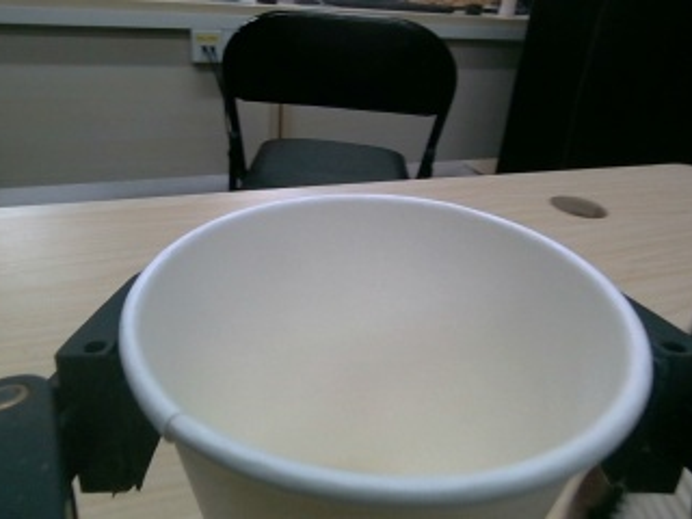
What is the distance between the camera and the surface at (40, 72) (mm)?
approximately 1161 millimeters
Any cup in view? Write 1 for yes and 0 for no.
1
